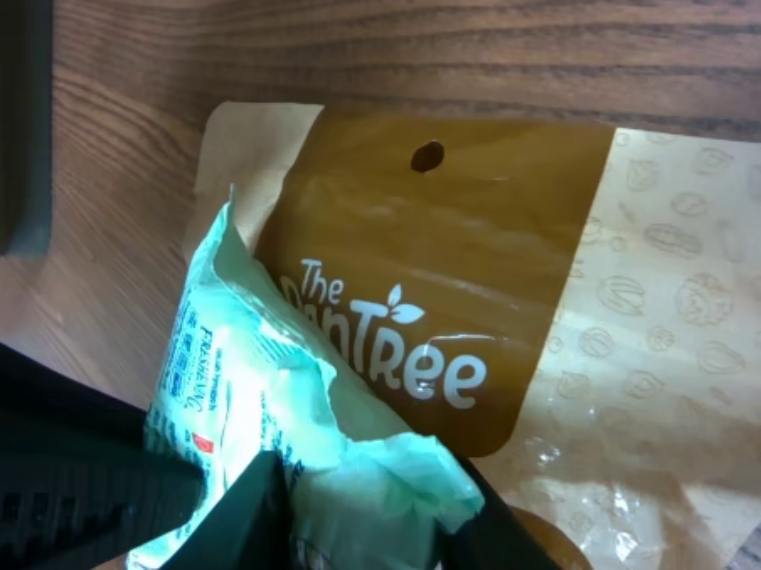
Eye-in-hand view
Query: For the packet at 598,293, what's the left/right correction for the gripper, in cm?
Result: right 3.6 centimeters
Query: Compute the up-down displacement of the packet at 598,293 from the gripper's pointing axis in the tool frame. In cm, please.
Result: up 3.2 centimeters
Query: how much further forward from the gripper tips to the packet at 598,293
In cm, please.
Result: 1.0 centimeters
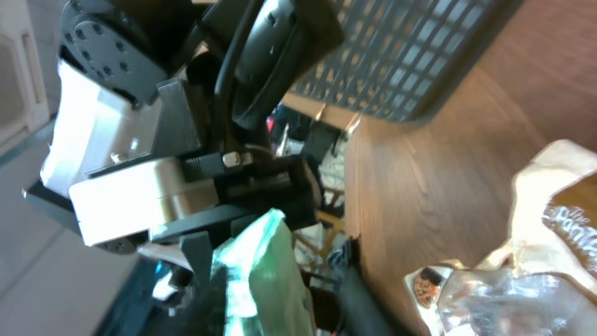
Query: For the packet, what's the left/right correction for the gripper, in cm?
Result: right 17.5 centimeters
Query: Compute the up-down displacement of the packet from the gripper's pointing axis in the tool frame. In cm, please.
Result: down 11.4 centimeters
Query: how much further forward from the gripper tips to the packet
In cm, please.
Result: 9.8 centimeters
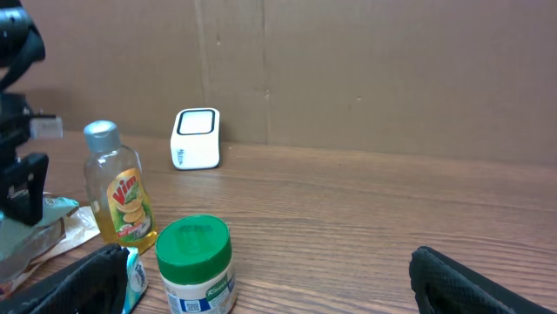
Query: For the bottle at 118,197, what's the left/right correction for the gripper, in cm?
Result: left 17.4 centimeters
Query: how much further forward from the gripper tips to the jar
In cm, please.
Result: 11.9 centimeters
